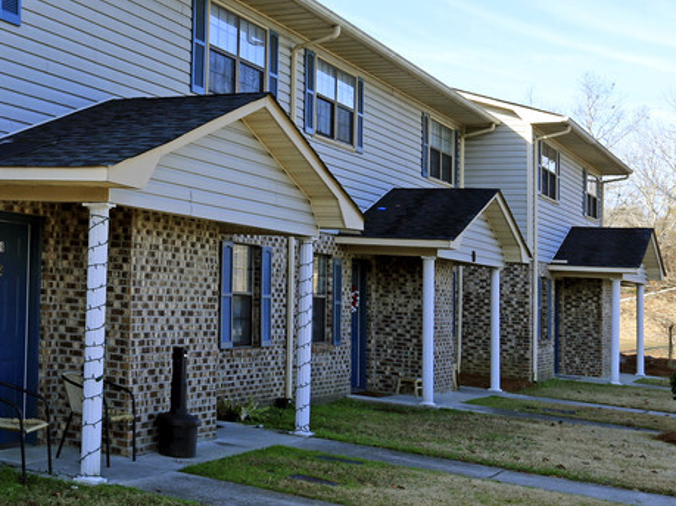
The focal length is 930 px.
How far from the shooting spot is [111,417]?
345 inches

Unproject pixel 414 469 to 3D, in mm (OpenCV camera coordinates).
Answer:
(793, 2257, 9821)

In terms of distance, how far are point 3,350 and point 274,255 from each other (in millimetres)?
5368

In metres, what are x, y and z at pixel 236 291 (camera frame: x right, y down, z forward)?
(-1.41, 0.54, 12.89)

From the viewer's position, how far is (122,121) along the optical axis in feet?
29.3

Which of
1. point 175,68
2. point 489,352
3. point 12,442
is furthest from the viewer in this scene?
point 489,352

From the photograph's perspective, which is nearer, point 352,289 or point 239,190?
point 239,190

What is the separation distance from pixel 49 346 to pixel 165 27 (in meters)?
4.25

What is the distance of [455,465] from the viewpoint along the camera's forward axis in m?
10.4

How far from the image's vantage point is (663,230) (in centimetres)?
4390

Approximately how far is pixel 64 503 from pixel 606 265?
18774 mm

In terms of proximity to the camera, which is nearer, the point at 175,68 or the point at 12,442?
the point at 12,442

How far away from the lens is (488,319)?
2139cm

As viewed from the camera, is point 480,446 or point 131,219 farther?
point 480,446

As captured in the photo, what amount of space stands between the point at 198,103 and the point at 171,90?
82.4 inches

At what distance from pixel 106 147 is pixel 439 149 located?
43.5 ft

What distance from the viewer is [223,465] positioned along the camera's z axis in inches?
360

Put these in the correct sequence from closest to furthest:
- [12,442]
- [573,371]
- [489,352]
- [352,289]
[12,442]
[352,289]
[489,352]
[573,371]

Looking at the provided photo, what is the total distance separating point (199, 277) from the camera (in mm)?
10462

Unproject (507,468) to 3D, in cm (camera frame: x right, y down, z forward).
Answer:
(186, 237, 1044)

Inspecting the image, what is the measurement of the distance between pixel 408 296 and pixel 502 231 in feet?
7.54

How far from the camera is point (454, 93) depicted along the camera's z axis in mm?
18380

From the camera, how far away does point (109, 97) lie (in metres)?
10.3
